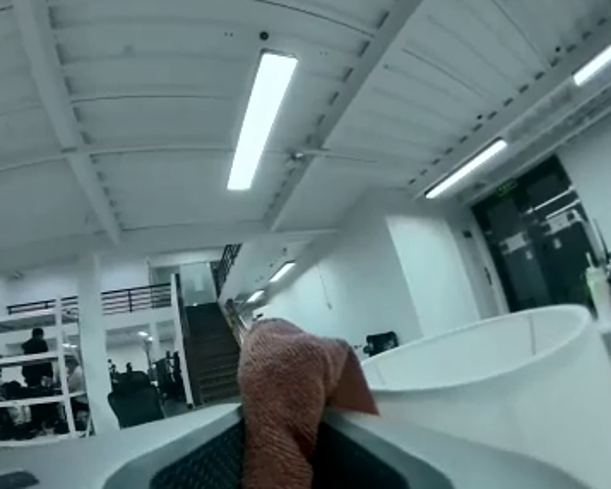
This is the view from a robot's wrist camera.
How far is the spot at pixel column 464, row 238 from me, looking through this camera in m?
3.98
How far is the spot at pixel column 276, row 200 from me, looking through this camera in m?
3.25
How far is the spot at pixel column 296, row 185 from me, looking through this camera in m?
2.76
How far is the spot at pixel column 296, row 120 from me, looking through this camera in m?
2.18
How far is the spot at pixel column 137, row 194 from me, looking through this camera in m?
2.37
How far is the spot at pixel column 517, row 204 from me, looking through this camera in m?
3.56
